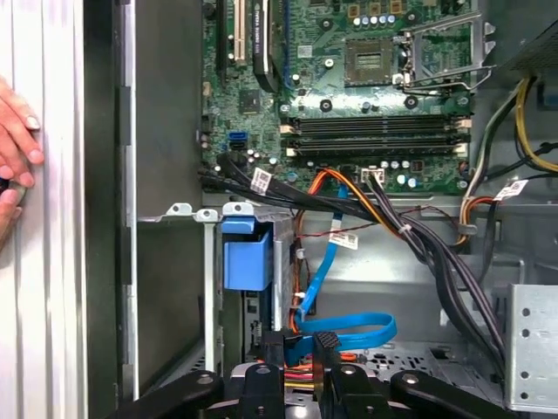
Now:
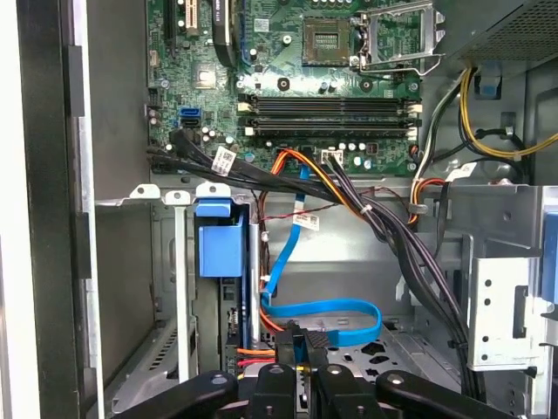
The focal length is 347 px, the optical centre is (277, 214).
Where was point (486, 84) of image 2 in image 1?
[552, 93]
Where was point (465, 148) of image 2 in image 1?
[524, 164]
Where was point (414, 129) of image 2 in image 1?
[462, 145]
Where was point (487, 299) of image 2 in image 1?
[526, 330]
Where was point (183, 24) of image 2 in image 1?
[232, 56]
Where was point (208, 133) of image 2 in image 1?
[253, 154]
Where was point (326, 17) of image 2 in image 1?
[368, 39]
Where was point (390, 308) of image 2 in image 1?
[439, 335]
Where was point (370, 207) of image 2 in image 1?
[409, 226]
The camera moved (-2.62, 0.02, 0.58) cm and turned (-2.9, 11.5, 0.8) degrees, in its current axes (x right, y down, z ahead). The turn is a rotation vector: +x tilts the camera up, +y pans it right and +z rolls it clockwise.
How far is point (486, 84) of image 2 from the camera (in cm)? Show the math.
In image 1: (552, 93)
Lens distortion: small
With the camera's turn undone = (552, 93) rotated by (2.9, -11.5, -0.8) degrees = (455, 86)
Shift in x = 455 - 486 = -31 px
Pixels from centre = 455 - 277 = 178 px
Depth = (focal length * move right - pixels from centre * move ahead) / shift = (347 * (-2.62) - 178 * 0.58) / (-31) = (-909.14 - 103.24) / (-31) = -1012.38 / (-31) = 32.7 cm
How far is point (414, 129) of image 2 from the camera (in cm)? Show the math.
In image 1: (462, 145)
Lens distortion: small
With the camera's turn undone = (462, 145) rotated by (2.9, -11.5, -0.8) degrees = (381, 131)
Shift in x = 381 - 414 = -33 px
Pixels from centre = 381 - 277 = 104 px
Depth = (focal length * move right - pixels from centre * move ahead) / shift = (347 * (-2.62) - 104 * 0.58) / (-33) = (-909.14 - 60.32) / (-33) = -969.46 / (-33) = 29.4 cm
